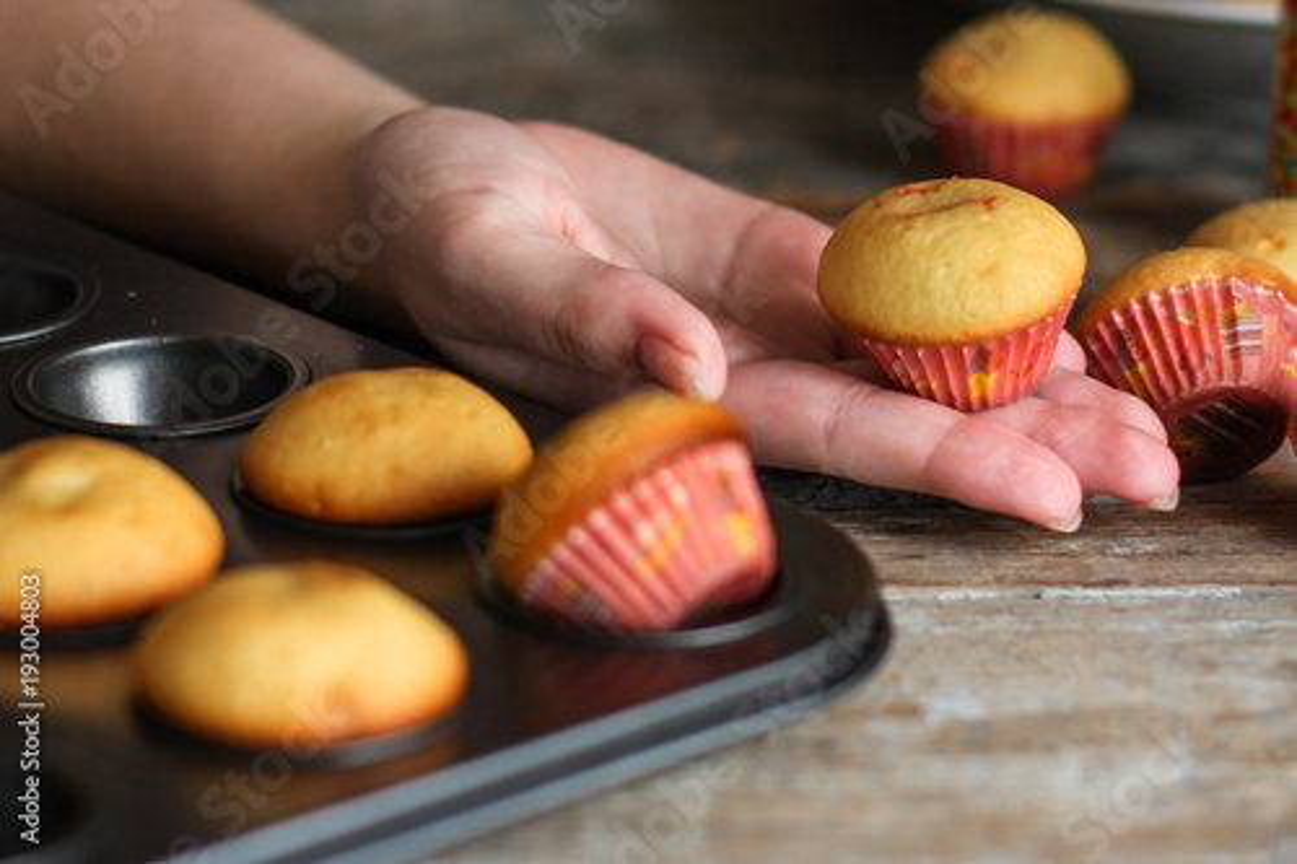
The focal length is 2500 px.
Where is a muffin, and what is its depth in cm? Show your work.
Location: (299, 657)
Endpoints: (133, 660), (465, 657)
Size in pixels = √((465 - 133)² + (660 - 657)²) = 332 px
True size ≈ 4.8 cm
Depth = focal length × true size / size in pixels = 2500 × 4.8 / 332 = 36.1 cm
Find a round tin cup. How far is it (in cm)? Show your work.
Location: (159, 385)
Endpoints: (14, 393), (307, 377)
Size in pixels = √((307 - 14)² + (393 - 377)²) = 293 px
True size ≈ 5.5 cm
Depth = focal length × true size / size in pixels = 2500 × 5.5 / 293 = 46.9 cm
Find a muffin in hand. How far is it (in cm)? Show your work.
Location: (955, 286)
Endpoints: (821, 260), (1070, 310)
Size in pixels = √((1070 - 821)² + (310 - 260)²) = 254 px
True size ≈ 4.6 cm
Depth = focal length × true size / size in pixels = 2500 × 4.6 / 254 = 45.3 cm
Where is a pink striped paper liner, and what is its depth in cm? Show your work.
Location: (662, 546)
Endpoints: (530, 605), (763, 499)
Size in pixels = √((763 - 530)² + (605 - 499)²) = 256 px
True size ≈ 3.9 cm
Depth = focal length × true size / size in pixels = 2500 × 3.9 / 256 = 38.1 cm
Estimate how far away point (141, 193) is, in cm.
58.4
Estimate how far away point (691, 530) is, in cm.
38.5
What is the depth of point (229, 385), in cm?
47.2
